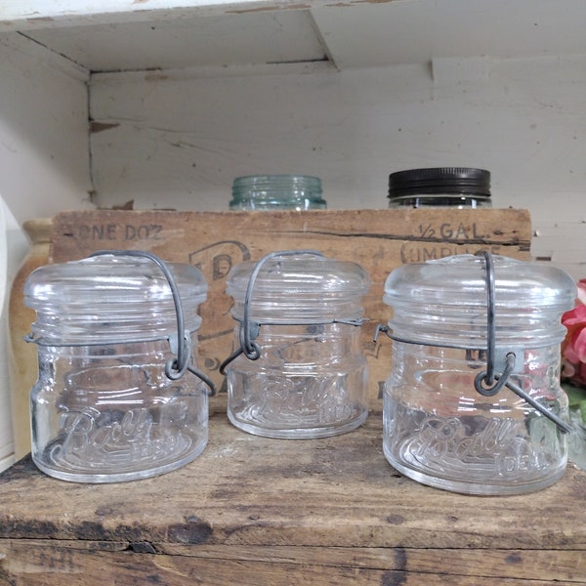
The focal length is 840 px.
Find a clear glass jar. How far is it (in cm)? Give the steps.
Position in the image: (453, 364)
Endpoints: (475, 257), (479, 493)
Apparent span = √((479 - 475)² + (493 - 257)²) = 236 px
Actual span ≈ 10.7 cm
Depth = focal length × actual span / apparent span = 840 × 10.7 / 236 = 38.1 cm
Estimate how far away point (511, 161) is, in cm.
55.7
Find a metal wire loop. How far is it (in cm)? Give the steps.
Position in the image: (509, 357)
Endpoints: (478, 252), (565, 432)
Apparent span = √((565 - 478)² + (432 - 252)²) = 200 px
Actual span ≈ 8.3 cm
Depth = focal length × actual span / apparent span = 840 × 8.3 / 200 = 34.9 cm
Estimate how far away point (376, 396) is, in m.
0.483
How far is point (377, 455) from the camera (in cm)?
39.3
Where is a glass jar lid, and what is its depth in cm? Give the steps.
Position in the image: (465, 303)
Endpoints: (383, 299), (572, 303)
Apparent span = √((572 - 383)² + (303 - 299)²) = 189 px
Actual span ≈ 8.4 cm
Depth = focal length × actual span / apparent span = 840 × 8.4 / 189 = 37.3 cm
